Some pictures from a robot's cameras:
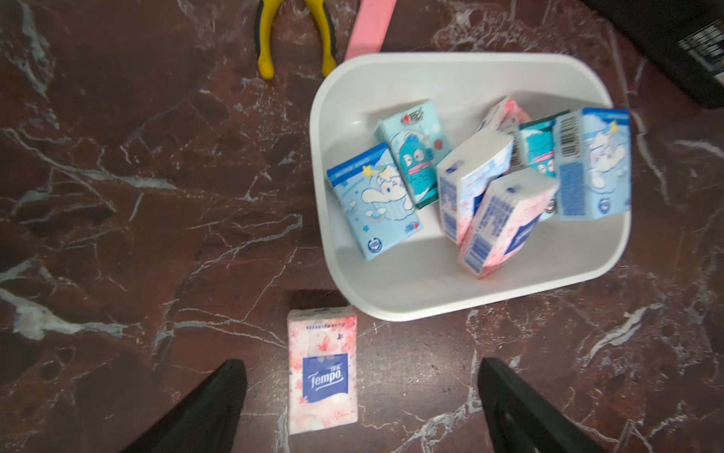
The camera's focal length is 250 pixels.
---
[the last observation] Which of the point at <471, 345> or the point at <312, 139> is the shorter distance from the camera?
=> point at <312, 139>
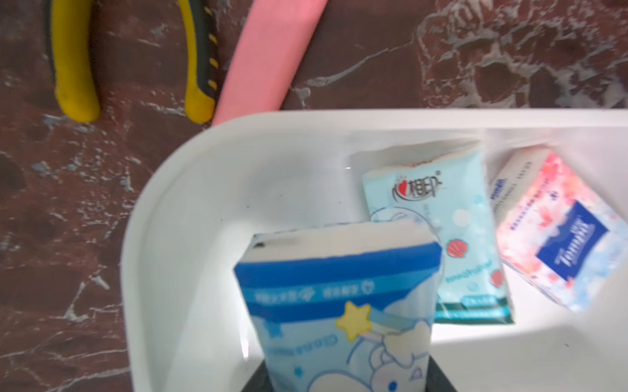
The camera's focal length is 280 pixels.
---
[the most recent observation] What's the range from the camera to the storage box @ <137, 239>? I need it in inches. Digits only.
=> 3.6
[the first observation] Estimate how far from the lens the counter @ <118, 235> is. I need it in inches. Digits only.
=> 7.4
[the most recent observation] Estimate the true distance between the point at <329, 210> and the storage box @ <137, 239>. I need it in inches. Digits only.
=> 3.4
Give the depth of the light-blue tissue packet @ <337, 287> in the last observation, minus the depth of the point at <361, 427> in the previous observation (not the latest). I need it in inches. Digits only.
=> -5.9
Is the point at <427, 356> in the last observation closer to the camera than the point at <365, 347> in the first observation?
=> yes
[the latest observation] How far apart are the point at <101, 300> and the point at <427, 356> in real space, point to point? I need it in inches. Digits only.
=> 6.5
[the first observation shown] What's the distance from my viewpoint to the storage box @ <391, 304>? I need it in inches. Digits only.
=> 6.7
